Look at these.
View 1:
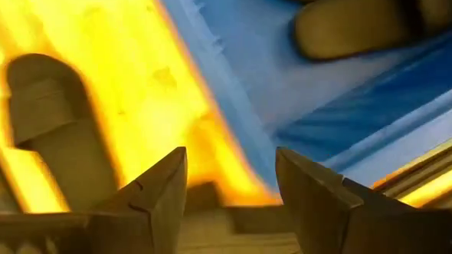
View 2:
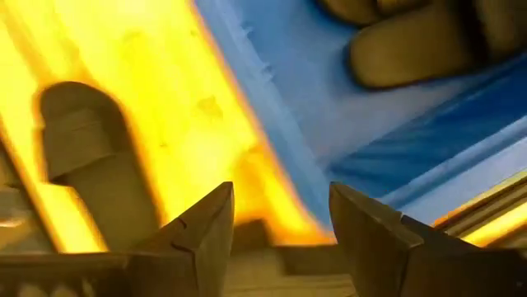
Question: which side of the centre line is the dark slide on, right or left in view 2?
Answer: left

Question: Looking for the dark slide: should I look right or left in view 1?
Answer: left

